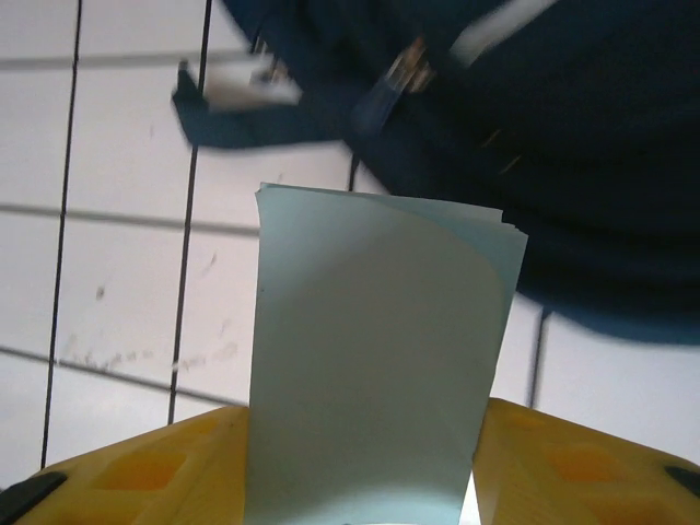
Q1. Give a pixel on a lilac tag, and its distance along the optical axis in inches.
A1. Not in this picture

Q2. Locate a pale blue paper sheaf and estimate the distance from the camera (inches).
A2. (372, 350), 3 inches

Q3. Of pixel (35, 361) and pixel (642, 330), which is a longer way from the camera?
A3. Pixel (35, 361)

